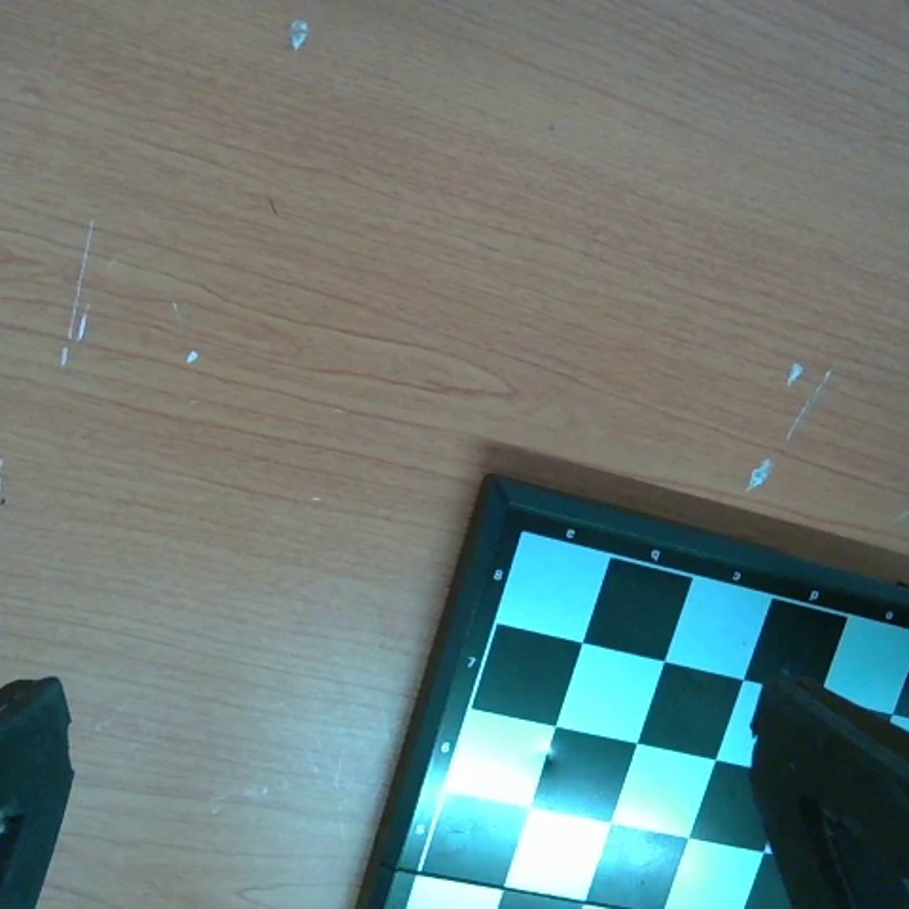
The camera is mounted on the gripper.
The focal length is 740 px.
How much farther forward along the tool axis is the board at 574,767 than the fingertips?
119 millimetres
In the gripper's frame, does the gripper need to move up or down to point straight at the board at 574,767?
Down
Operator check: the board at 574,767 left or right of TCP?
Right
